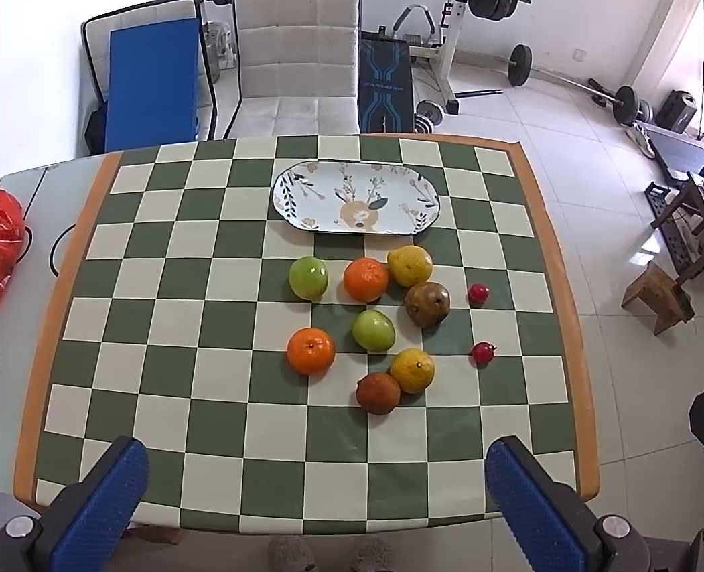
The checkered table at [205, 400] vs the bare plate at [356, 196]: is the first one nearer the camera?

Yep.

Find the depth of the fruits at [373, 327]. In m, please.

0.540 meters.

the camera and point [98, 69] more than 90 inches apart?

Nope.

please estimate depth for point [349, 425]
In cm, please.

50.9 centimeters.

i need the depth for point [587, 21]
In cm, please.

190.5 centimeters.

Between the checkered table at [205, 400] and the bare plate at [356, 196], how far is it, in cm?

40.9 centimeters.

